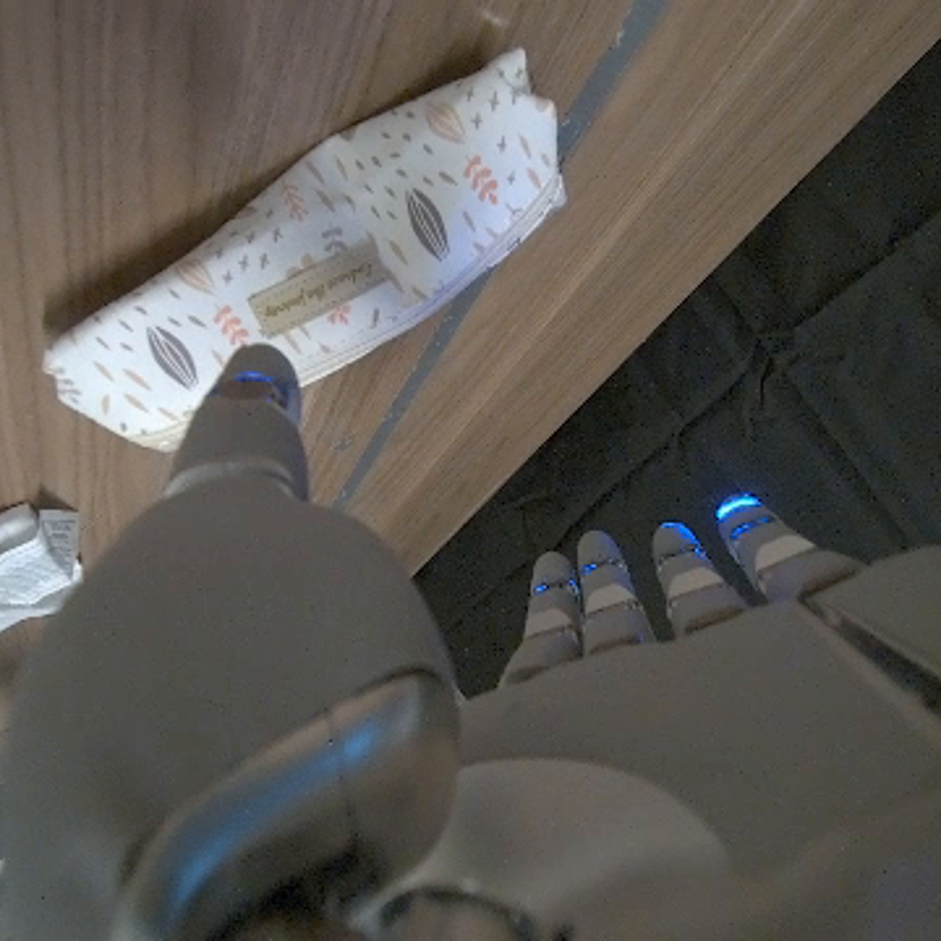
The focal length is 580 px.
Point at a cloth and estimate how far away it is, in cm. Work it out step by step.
Location: (416, 197)
Opposite edges: (109, 427), (547, 101)
Span in pixels = sqrt((547 - 109)^2 + (427 - 101)^2) = 546 px
True span: about 18.9 cm
Distance = focal length * true span / span in pixels = 580 * 18.9 / 546 = 20.1 cm
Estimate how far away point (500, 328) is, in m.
0.388
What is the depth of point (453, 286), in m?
0.216
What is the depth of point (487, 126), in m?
0.190
